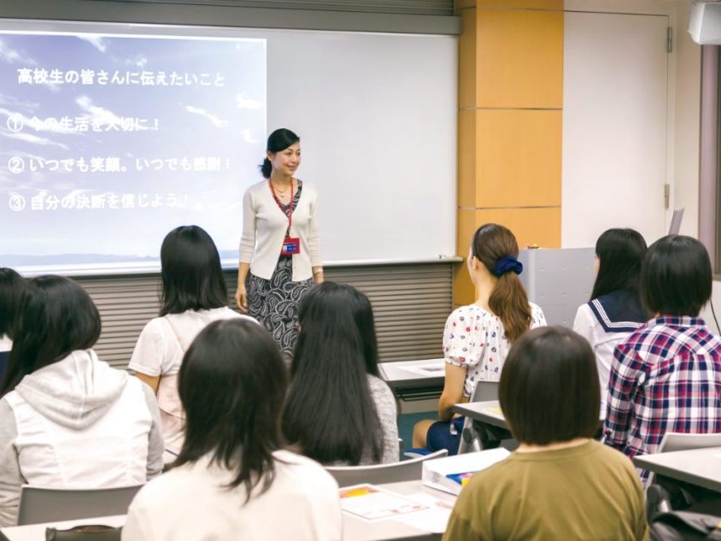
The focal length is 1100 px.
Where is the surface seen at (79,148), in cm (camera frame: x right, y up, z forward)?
(-160, 69, 627)

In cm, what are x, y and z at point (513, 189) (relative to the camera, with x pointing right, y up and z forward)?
(104, 55, 745)

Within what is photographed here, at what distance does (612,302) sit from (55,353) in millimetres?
2201

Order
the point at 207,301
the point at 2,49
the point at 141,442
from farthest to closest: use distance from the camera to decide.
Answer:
1. the point at 2,49
2. the point at 207,301
3. the point at 141,442

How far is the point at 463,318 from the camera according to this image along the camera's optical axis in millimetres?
4370

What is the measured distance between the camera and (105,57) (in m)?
6.33

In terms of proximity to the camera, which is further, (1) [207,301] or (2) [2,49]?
(2) [2,49]

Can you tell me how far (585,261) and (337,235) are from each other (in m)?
1.62

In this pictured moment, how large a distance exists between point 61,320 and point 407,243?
4582mm

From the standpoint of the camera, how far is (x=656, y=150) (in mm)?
8093

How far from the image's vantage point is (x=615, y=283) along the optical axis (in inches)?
168

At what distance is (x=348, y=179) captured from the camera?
7090 millimetres

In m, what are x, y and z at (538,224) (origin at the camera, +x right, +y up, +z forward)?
(1.22, 0.32, 7.57)

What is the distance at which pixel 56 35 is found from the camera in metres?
6.20

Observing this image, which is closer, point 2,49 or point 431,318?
point 2,49

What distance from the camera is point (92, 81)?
6287 mm

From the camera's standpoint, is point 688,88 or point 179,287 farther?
point 688,88

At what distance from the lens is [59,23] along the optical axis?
6.21 metres

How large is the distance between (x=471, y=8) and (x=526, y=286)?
186cm

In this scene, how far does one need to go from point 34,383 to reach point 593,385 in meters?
1.51

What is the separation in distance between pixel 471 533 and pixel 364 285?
516 cm

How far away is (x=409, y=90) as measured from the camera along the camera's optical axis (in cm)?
724

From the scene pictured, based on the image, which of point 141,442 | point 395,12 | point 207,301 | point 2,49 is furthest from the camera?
point 395,12
